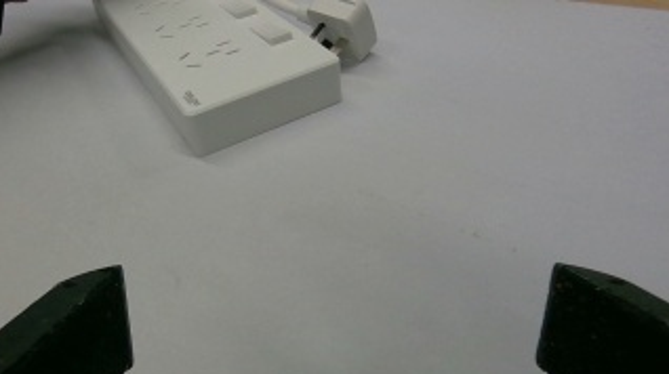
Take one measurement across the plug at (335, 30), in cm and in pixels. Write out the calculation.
True size ~ 3.5 cm
Edges: (314, 30), (375, 30)
Size in the image = 375 - 314 = 61 px
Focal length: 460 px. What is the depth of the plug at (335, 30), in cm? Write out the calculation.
Distance from the camera = focal length * true size / size in the image = 460 * 3.5 / 61 = 26.4 cm
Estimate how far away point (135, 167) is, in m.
0.227
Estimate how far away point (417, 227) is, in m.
0.184
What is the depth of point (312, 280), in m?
0.172
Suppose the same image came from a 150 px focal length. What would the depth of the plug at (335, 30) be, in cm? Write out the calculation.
Distance from the camera = focal length * true size / size in the image = 150 * 3.5 / 61 = 8.6 cm
